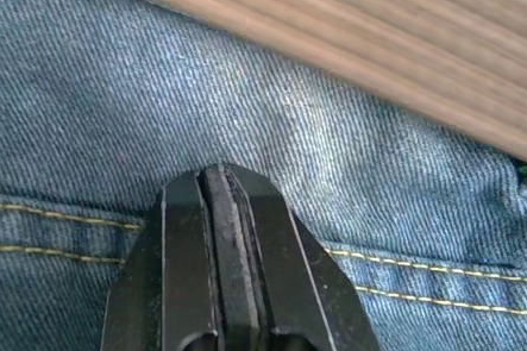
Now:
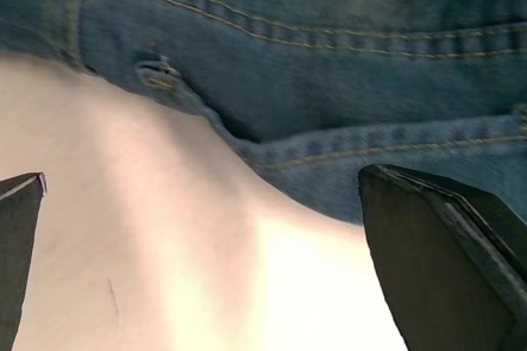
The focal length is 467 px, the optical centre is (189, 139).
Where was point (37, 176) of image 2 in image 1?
on the gripper
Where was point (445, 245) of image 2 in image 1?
on the gripper
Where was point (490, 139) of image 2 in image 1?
out of view
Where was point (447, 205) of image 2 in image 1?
on the gripper
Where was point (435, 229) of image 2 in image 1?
on the gripper
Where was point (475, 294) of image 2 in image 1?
on the gripper
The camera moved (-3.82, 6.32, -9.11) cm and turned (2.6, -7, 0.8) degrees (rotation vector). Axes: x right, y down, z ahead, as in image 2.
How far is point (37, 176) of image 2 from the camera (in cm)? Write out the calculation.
Same point in image 1: it moves with the camera, so can't triangulate
Estimated depth ≈ 10.5 cm
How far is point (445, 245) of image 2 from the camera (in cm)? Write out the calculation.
Same point in image 1: it moves with the camera, so can't triangulate
Estimated depth ≈ 6.9 cm
